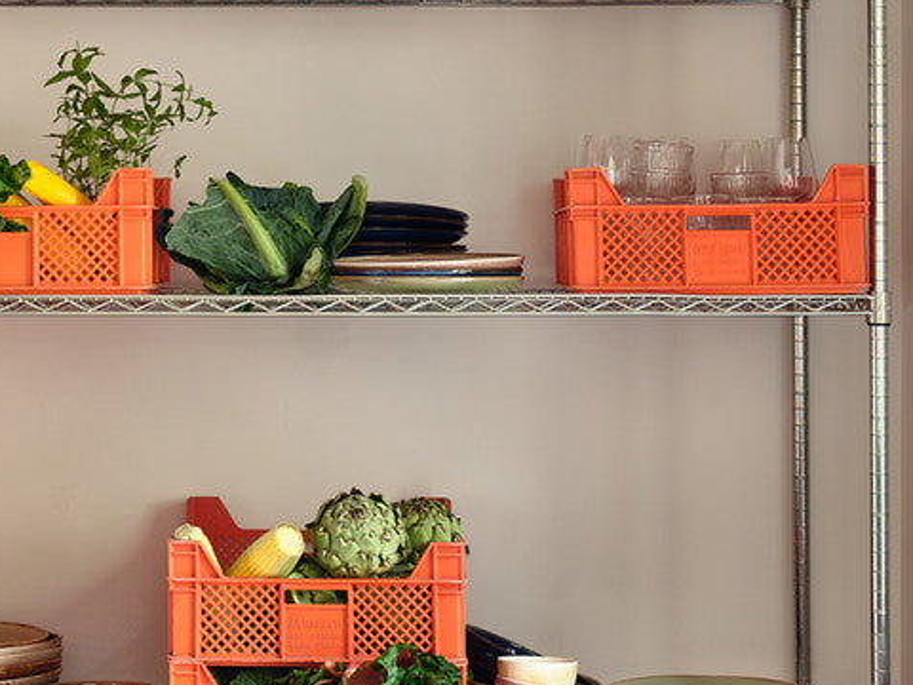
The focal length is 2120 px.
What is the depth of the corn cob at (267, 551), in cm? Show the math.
Edges: (236, 577), (294, 526)
Actual span ≈ 10.5 cm
Apparent span = √((294 − 236)² + (577 − 526)²) = 77 px
Distance from the camera = focal length × actual span ÷ apparent span = 2120 × 10.5 ÷ 77 = 289.1 cm
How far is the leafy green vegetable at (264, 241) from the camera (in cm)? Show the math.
Edges: (167, 232), (356, 234)
Actual span ≈ 25.7 cm
Apparent span = √((356 − 167)² + (234 − 232)²) = 189 px
Distance from the camera = focal length × actual span ÷ apparent span = 2120 × 25.7 ÷ 189 = 288.3 cm
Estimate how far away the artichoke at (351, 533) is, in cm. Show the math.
Edges: (307, 533), (406, 533)
Actual span ≈ 13.3 cm
Apparent span = 406 − 307 = 99 px
Distance from the camera = focal length × actual span ÷ apparent span = 2120 × 13.3 ÷ 99 = 284.8 cm
